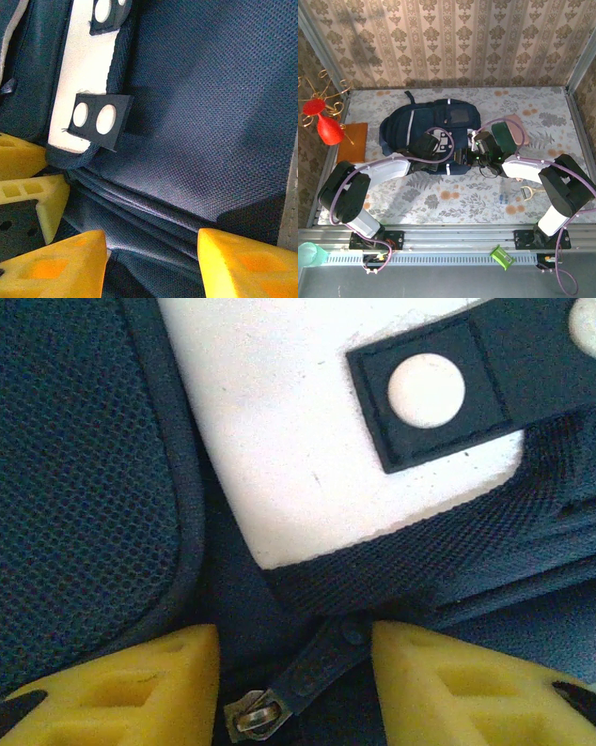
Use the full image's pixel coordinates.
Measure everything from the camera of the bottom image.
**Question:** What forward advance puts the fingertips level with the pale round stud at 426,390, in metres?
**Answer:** 0.008 m

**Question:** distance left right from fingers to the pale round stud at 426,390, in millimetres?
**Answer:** right 23 mm

